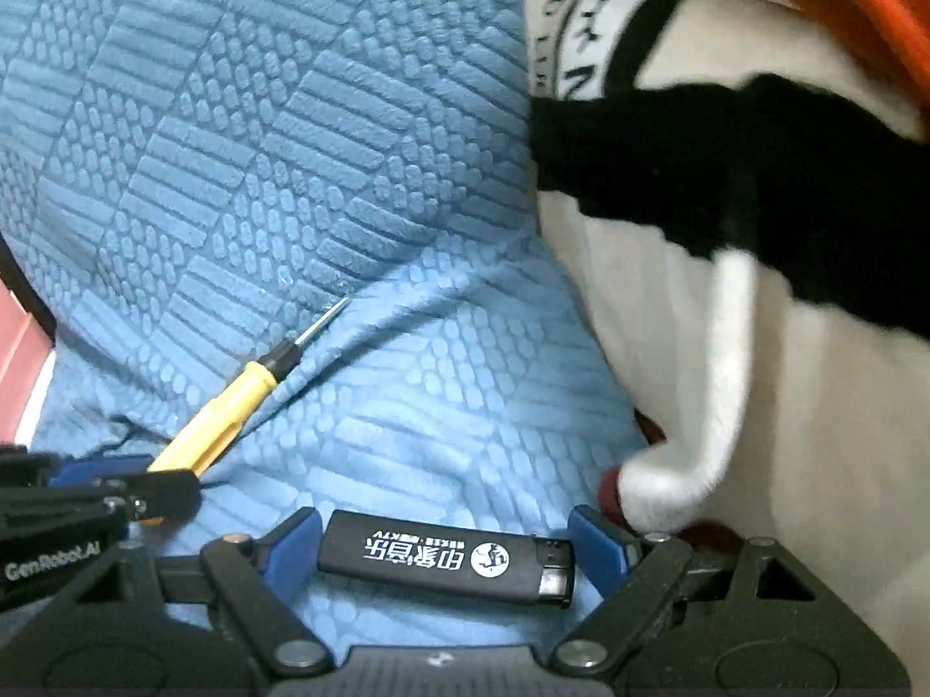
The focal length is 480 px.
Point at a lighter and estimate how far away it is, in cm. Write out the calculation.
Position in the image: (445, 557)
Edges: (442, 592), (451, 527)
Apparent size = √((451 − 442)² + (592 − 527)²) = 66 px
Real size ≈ 1.9 cm
Distance from the camera = focal length × real size / apparent size = 480 × 1.9 / 66 = 13.8 cm
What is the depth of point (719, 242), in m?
0.115
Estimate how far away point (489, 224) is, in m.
0.283
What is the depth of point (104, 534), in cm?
11.8
